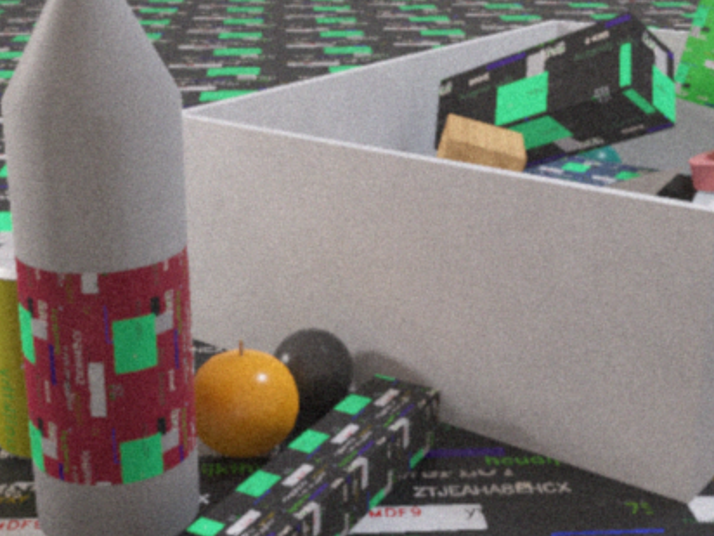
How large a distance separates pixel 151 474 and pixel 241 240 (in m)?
0.245

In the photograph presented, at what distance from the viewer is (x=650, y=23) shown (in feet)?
8.027

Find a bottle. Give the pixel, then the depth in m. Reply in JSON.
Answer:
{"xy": [101, 264], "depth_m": 0.552}

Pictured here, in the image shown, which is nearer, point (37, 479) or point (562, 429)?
point (37, 479)

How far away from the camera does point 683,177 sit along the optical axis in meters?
1.066

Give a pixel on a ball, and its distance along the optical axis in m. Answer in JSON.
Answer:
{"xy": [316, 368], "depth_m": 0.725}

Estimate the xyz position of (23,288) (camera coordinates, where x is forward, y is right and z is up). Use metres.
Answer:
(0.573, -0.167, -0.010)

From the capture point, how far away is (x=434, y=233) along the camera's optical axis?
707mm

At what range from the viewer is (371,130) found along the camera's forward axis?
1.017 m

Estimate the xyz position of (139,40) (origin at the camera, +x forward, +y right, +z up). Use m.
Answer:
(0.549, -0.105, 0.110)

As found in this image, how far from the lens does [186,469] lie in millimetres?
620

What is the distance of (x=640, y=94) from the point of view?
89.0 centimetres

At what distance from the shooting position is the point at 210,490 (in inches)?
26.20

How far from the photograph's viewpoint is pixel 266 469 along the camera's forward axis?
2.024 ft

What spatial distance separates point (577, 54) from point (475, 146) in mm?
159

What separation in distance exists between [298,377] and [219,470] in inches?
3.10

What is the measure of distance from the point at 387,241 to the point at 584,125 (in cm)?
28.5
